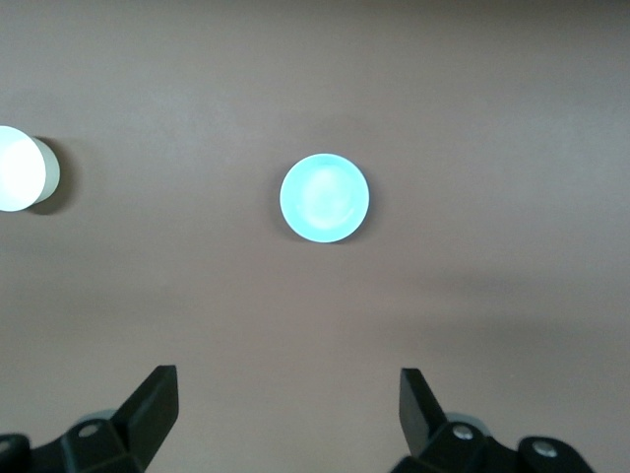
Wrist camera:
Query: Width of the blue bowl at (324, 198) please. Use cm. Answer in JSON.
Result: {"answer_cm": 12.5}
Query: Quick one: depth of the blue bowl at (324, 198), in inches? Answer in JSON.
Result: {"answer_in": 21.8}
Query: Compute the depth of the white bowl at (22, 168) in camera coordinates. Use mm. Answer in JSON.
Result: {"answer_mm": 555}
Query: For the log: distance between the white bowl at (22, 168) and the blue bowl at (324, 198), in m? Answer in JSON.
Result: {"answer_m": 0.446}
